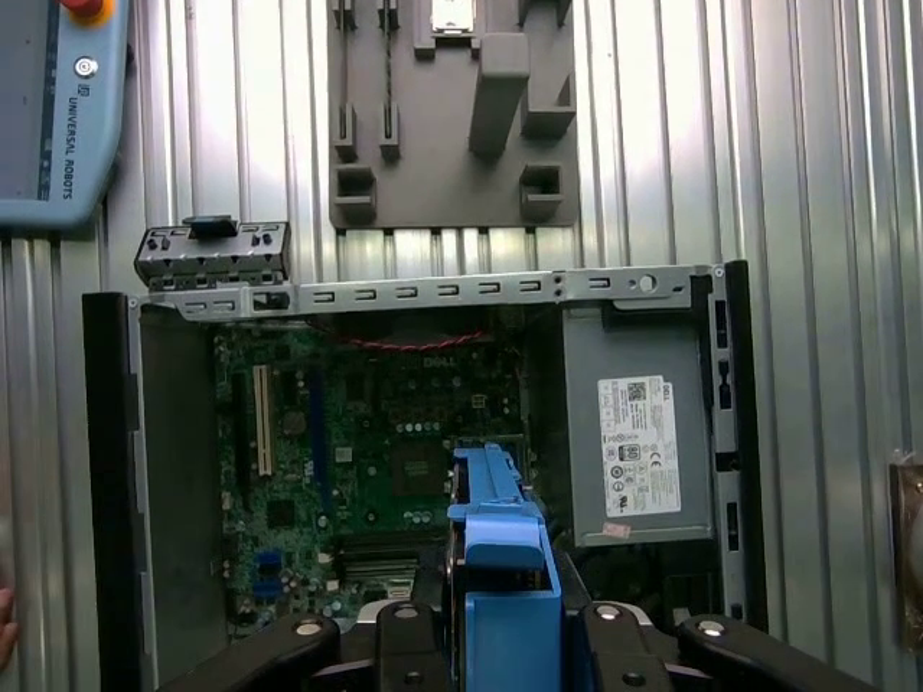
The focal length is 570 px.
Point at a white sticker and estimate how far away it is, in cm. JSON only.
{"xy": [636, 404], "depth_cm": 32.2}
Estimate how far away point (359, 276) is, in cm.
47.7
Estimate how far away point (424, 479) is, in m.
0.456
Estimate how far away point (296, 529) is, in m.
0.453
